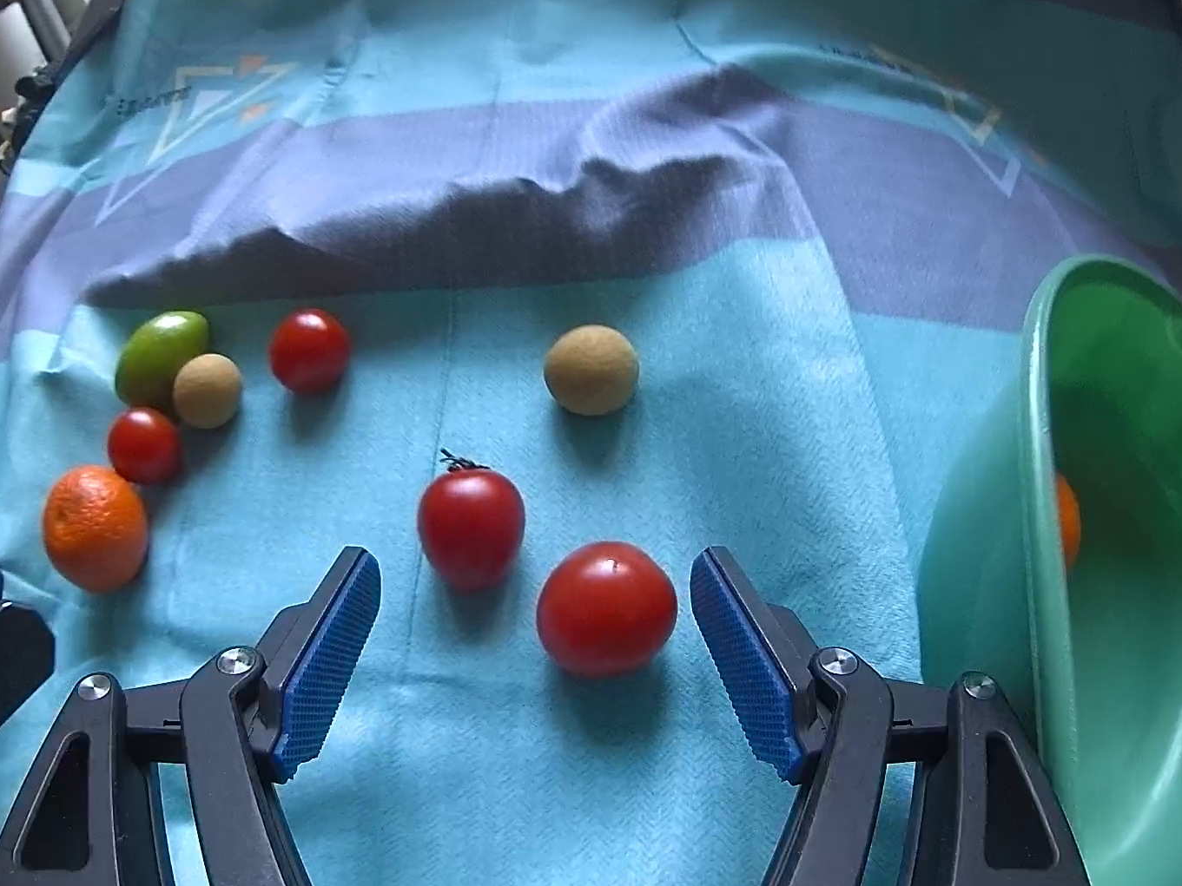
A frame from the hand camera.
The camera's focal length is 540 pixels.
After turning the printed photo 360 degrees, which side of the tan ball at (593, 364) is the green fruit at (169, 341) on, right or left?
Left
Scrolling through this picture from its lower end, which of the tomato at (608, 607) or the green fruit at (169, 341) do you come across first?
The tomato
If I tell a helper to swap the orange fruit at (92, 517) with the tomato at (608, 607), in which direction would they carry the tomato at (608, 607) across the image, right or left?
Left
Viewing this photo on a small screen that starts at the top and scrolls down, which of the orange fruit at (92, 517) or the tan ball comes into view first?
The tan ball
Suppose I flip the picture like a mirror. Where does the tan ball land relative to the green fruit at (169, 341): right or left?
Left
